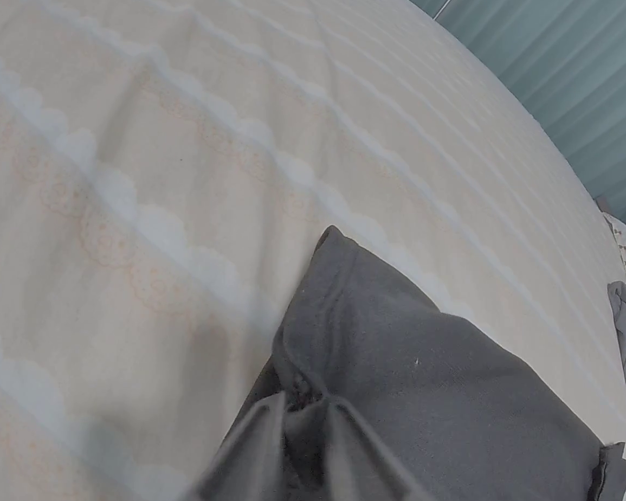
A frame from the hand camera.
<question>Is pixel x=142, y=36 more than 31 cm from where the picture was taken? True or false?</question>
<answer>false</answer>
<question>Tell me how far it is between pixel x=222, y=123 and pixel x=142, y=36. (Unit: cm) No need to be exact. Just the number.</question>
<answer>11</answer>
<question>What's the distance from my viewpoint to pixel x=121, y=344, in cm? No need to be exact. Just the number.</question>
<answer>8</answer>
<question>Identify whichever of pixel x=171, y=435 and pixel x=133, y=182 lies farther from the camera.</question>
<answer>pixel x=133, y=182</answer>
